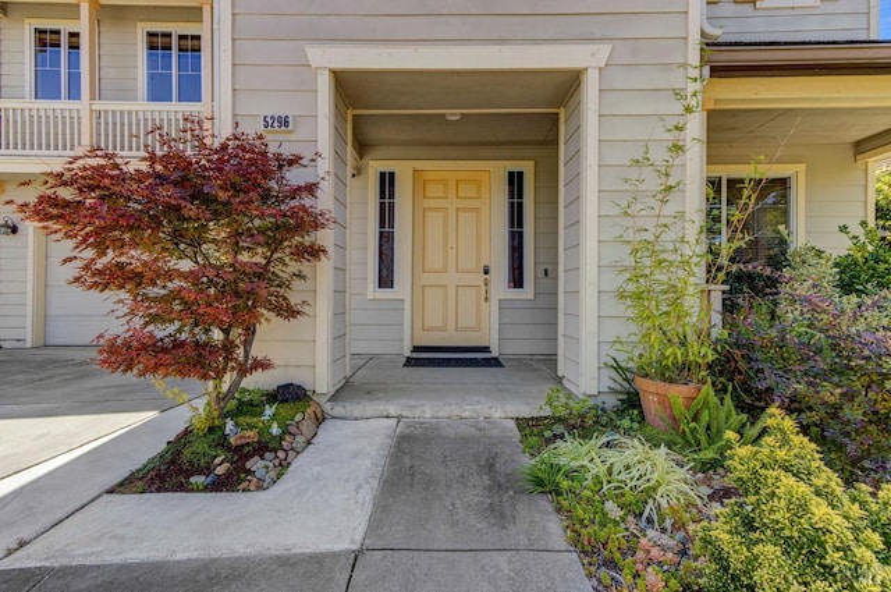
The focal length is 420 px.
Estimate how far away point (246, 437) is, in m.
2.547
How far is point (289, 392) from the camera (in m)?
3.046
